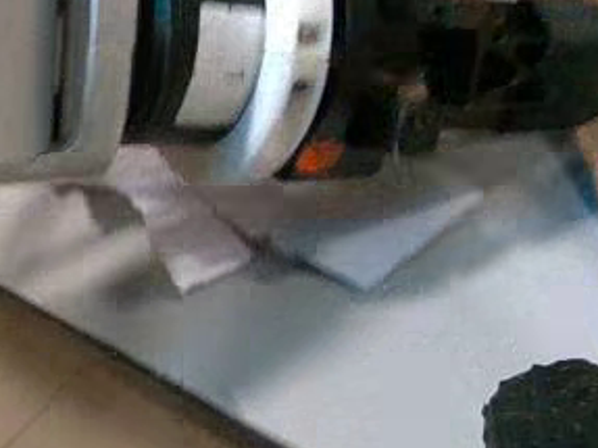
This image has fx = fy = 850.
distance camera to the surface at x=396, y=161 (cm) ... 23.1
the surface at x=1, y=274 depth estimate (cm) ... 22.9
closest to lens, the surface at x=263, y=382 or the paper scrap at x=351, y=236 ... surface at x=263, y=382
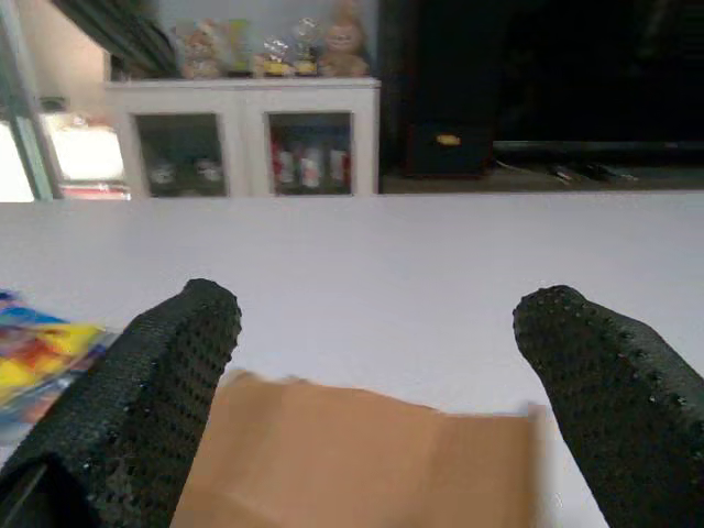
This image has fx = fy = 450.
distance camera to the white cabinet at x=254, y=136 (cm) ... 111.2
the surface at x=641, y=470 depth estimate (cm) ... 6.5
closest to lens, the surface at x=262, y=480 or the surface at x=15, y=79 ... surface at x=262, y=480
